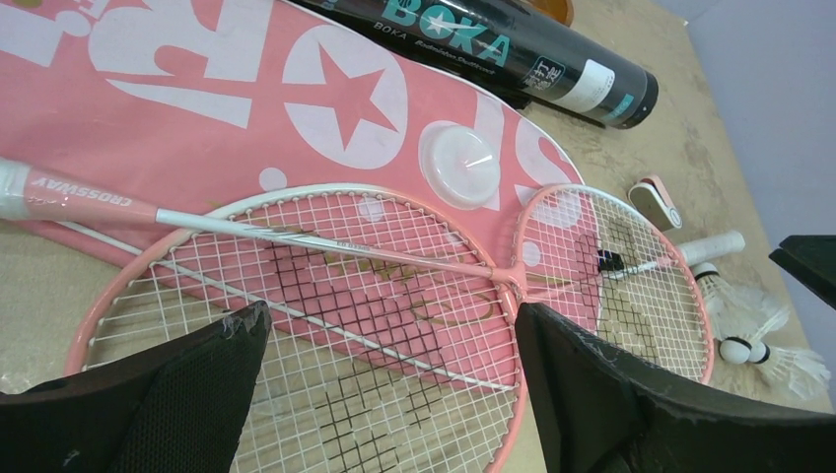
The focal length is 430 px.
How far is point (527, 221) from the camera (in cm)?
33.9
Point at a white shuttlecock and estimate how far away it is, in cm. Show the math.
Location: (794, 370)
Opposite edges: (787, 395), (797, 349)
Size in the image = sqrt((797 - 787)^2 + (395 - 349)^2) = 47 px
True size: about 6.0 cm
Depth = focal length * true size / size in the image = 430 * 6.0 / 47 = 54.9 cm
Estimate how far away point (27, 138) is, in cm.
18.4
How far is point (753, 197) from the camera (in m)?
0.708
